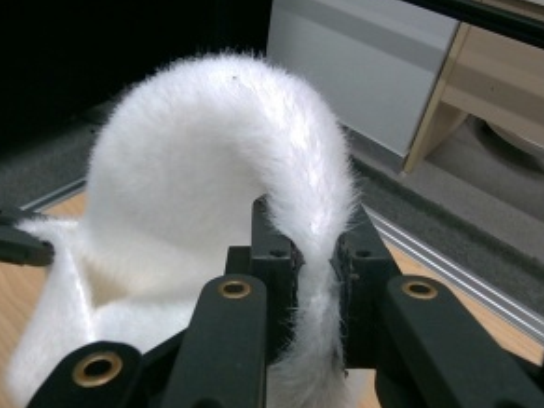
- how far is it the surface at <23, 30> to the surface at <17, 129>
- About 0.34 meters apart.
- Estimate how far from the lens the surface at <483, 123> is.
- It's roughly 1.82 meters from the lens.
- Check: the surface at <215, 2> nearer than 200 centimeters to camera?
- yep
